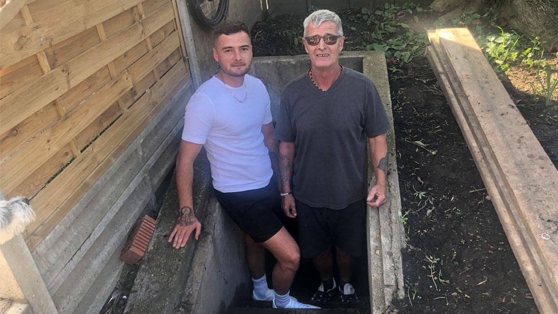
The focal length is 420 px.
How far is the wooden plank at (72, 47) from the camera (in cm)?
237.1
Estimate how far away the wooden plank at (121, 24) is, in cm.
288.3
